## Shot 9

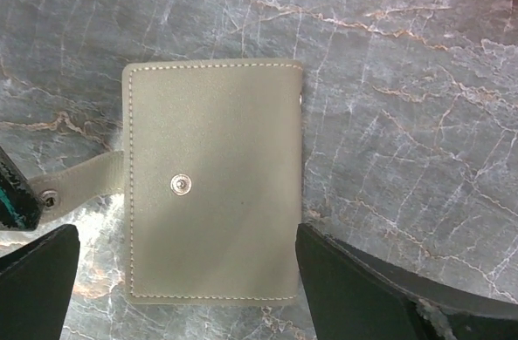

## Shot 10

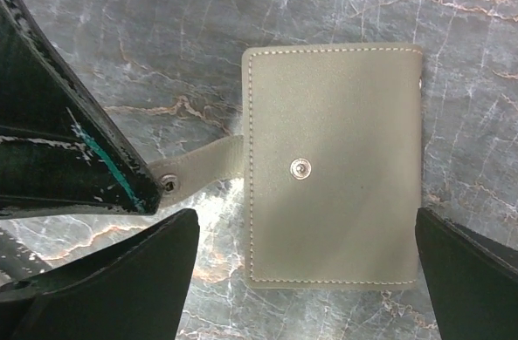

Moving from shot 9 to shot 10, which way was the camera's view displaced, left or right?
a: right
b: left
b
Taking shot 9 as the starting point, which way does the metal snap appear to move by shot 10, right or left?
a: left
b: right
b
